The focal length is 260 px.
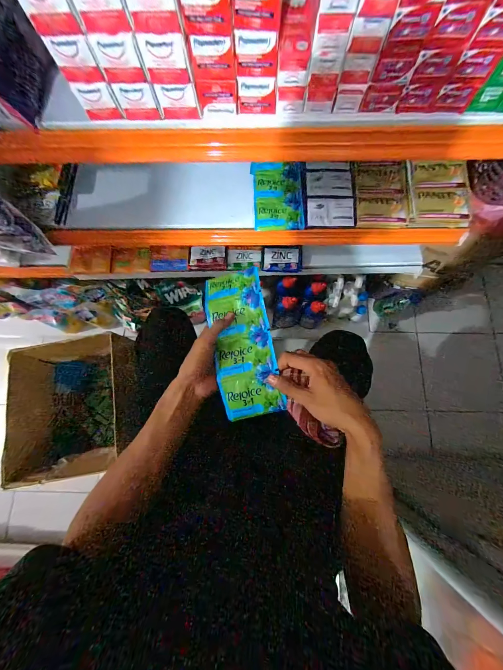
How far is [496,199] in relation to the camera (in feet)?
1.788

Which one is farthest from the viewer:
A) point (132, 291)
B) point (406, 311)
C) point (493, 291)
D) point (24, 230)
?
point (406, 311)

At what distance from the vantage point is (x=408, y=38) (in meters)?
0.244

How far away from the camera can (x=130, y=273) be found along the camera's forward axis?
695mm

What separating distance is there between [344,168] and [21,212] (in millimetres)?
601

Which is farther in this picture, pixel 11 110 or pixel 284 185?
pixel 284 185

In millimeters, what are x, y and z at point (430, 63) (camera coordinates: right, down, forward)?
(180, -273, 263)

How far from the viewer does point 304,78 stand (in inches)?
10.95

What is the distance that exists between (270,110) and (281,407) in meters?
0.377

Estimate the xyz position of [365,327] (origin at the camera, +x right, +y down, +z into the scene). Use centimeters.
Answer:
(41.7, -2.7, 95.7)

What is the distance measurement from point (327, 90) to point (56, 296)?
988mm

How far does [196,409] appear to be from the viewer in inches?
15.26

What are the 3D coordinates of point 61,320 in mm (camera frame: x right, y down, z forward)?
(-634, -50, 873)

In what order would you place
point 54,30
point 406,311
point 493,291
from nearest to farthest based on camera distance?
point 54,30 → point 493,291 → point 406,311

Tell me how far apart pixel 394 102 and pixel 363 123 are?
0.118ft

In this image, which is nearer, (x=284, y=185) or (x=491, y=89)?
(x=491, y=89)

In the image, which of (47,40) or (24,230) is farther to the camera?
(24,230)

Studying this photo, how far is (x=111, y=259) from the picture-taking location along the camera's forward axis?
67.5 centimetres

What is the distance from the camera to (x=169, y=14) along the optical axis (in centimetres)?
22.4

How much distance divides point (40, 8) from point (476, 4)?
373 mm

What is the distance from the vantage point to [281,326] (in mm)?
880

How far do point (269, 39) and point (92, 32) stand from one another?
6.38 inches

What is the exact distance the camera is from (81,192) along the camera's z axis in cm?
54.6
